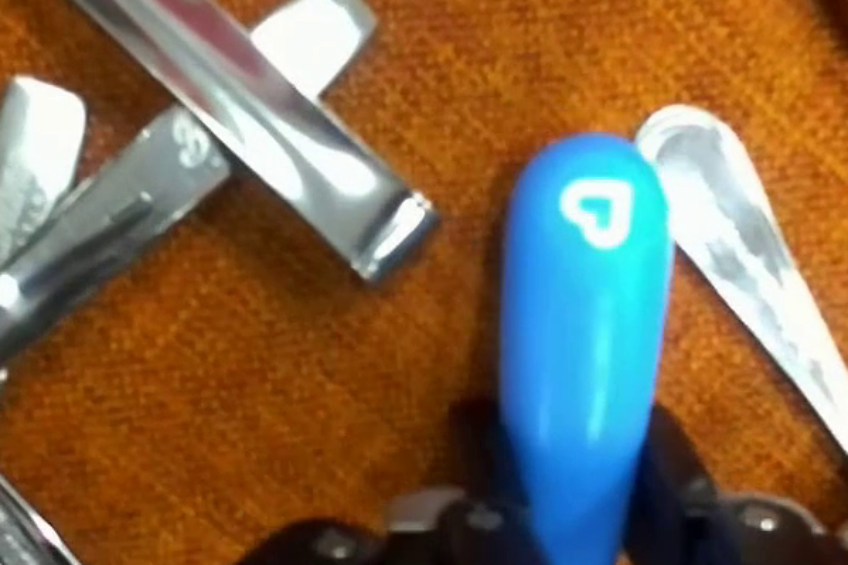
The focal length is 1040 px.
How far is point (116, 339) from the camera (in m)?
0.165
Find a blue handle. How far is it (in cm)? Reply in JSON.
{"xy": [585, 281], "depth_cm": 14.0}
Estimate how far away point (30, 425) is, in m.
0.164
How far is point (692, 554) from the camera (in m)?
0.136
